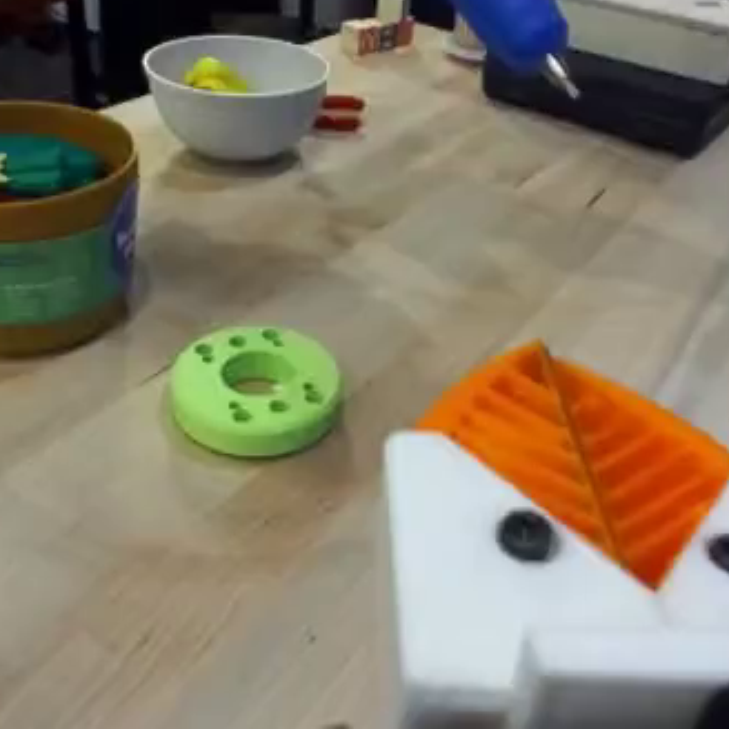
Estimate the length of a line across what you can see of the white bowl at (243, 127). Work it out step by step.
Real size ≈ 12.9 cm
Edge pixels: (154, 97), (321, 97)
Size in the image = 321 - 154 = 167 px
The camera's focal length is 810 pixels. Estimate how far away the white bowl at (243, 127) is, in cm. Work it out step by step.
Depth = focal length * real size / size in the image = 810 * 12.9 / 167 = 62.6 cm
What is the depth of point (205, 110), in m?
0.608
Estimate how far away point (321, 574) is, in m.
0.346
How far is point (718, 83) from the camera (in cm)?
75.8
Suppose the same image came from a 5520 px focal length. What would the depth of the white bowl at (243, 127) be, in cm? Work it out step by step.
Depth = focal length * real size / size in the image = 5520 * 12.9 / 167 = 426.4 cm
